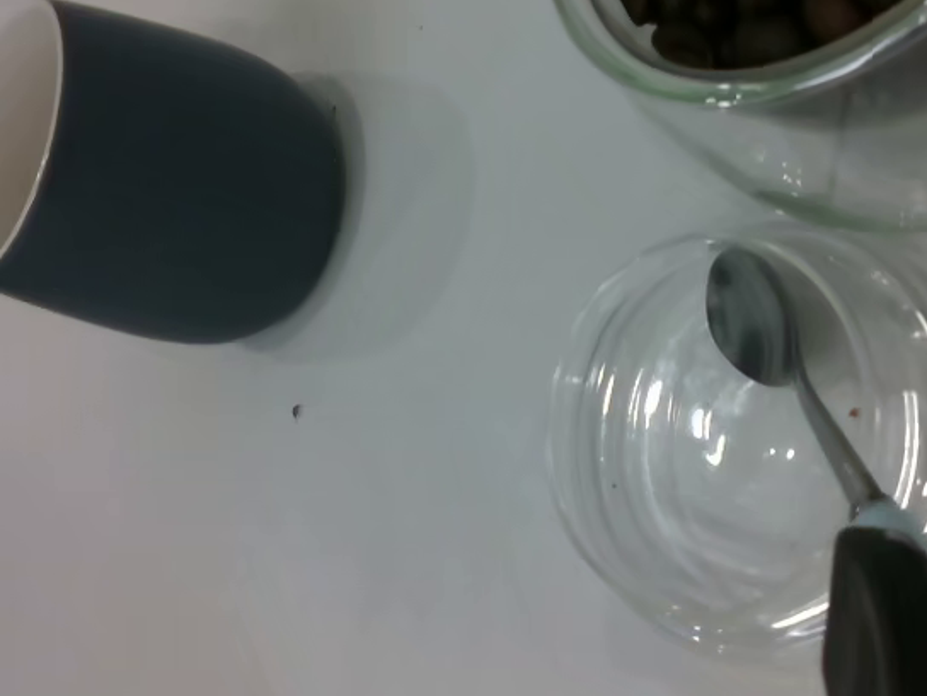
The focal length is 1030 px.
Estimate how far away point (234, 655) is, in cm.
32.7
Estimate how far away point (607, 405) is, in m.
0.240
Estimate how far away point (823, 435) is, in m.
0.203
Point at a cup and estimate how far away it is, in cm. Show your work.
Location: (172, 173)
Edge pixels: (117, 328), (194, 34)
Size in the image = √((194 − 117)² + (328 − 34)²) = 304 px
True size ≈ 8.9 cm
Distance from the camera = focal length × true size ÷ size in the image = 1030 × 8.9 ÷ 304 = 30.2 cm
